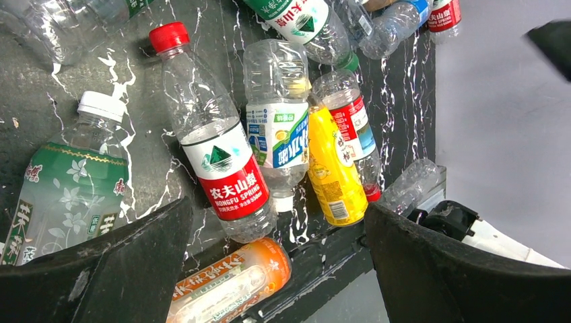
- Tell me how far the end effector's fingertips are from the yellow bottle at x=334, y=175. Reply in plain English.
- The gap between the jaw tips and the yellow bottle at x=334, y=175 is about 254 millimetres.
